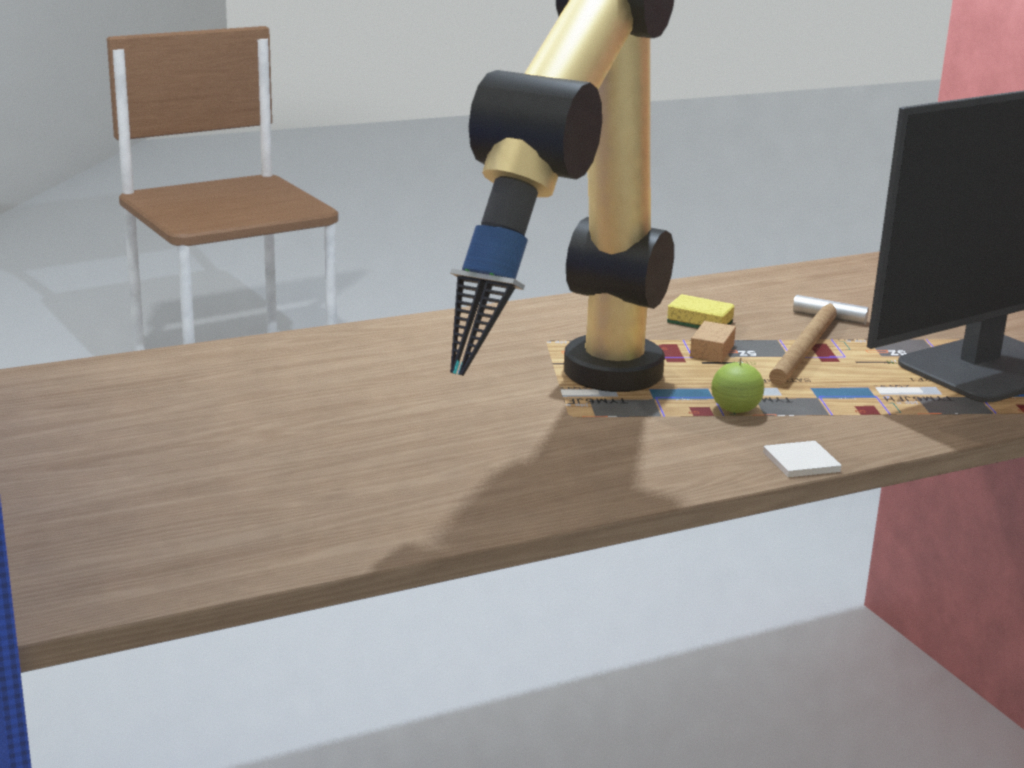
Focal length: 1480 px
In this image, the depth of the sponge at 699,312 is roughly 2.19 meters.
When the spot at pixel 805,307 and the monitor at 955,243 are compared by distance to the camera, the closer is the monitor at 955,243.
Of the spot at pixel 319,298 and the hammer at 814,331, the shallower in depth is the hammer at 814,331.
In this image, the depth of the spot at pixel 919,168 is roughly 1.86 meters.
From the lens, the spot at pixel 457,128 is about 6.46 meters away.
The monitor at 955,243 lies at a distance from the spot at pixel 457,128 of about 4.68 meters.
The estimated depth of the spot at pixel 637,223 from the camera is 1.90 meters.
